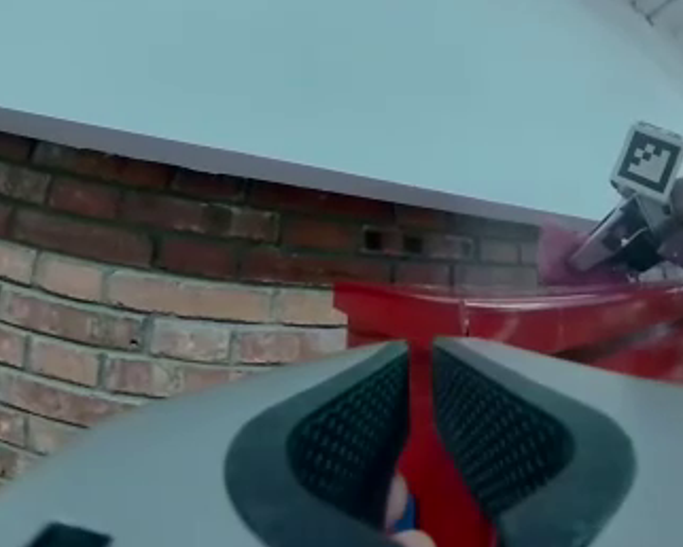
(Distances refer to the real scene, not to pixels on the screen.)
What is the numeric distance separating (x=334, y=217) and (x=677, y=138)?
0.483m

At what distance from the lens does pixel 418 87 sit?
43.4 cm

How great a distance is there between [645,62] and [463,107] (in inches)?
50.21

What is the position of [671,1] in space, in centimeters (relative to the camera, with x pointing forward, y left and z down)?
(77.6, -193.0, -152.2)

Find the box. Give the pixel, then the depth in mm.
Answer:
[590,327], 136 mm

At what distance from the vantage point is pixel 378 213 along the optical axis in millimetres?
551

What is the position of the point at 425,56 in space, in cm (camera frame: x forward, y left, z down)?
(44.2, -13.0, -36.4)

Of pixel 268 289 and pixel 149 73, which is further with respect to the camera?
pixel 268 289

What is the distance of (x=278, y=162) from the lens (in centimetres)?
38.2

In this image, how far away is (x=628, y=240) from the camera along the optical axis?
260 millimetres

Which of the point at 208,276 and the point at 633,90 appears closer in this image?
the point at 208,276

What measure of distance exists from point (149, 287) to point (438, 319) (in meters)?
0.451

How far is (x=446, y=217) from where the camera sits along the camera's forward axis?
23.15 inches

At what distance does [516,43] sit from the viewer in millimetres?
515

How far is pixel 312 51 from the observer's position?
0.388m

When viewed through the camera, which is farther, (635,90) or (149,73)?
(635,90)

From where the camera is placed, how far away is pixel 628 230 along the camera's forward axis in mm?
256

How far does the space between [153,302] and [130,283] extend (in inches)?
1.69
